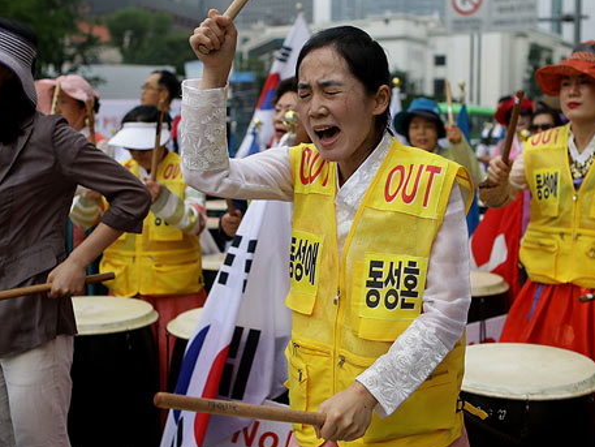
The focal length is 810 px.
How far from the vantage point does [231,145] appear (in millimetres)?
6834

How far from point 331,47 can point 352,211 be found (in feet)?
1.35

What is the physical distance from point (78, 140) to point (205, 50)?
99 centimetres

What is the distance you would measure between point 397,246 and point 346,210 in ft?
0.57

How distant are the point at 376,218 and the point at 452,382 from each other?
1.54ft

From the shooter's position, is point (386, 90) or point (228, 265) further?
point (228, 265)

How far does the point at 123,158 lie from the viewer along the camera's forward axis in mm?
5547

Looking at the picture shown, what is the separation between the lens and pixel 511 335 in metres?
3.74

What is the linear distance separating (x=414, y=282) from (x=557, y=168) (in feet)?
6.09

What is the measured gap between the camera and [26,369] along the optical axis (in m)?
2.68

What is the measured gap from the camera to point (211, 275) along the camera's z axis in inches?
211

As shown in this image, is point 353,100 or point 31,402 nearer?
point 353,100

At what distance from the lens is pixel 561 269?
139 inches

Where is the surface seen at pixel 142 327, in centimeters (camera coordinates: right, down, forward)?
(-71, 47, 378)

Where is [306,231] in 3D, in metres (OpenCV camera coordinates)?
(0.02, 0.02, 2.16)

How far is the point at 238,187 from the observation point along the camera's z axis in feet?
6.94

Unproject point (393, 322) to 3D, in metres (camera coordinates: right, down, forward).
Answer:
(0.23, 0.24, 1.97)

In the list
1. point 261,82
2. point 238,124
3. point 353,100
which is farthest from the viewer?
point 261,82

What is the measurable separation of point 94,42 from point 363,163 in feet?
82.2

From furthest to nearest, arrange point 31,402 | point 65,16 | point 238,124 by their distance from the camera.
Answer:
1. point 65,16
2. point 238,124
3. point 31,402

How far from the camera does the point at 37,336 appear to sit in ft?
8.77

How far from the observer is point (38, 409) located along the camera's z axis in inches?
105

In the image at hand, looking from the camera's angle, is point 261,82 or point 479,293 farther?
point 261,82
